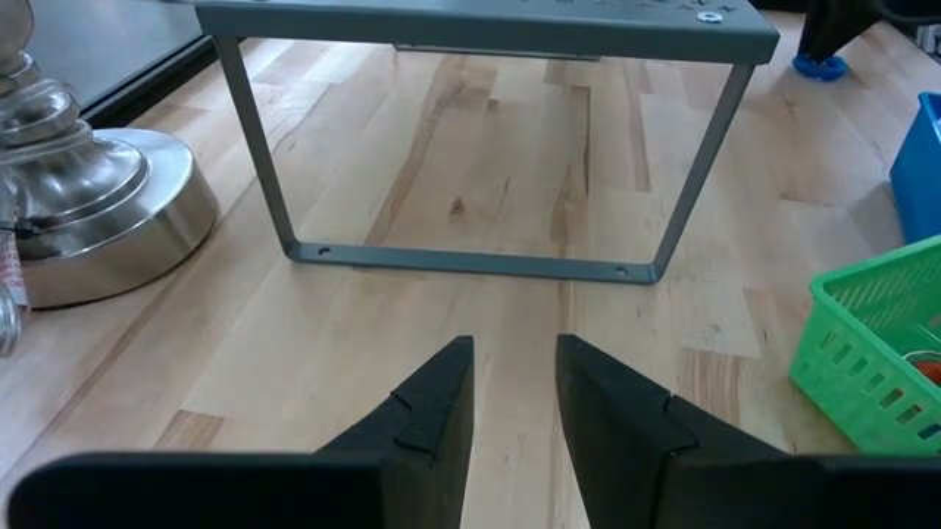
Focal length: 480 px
Give the end-effector-frame move to the blue bin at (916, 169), all three parts. Answer in a sentence.
The fingertips need to go 27.1cm to the right, 1.3cm up and 21.0cm forward.
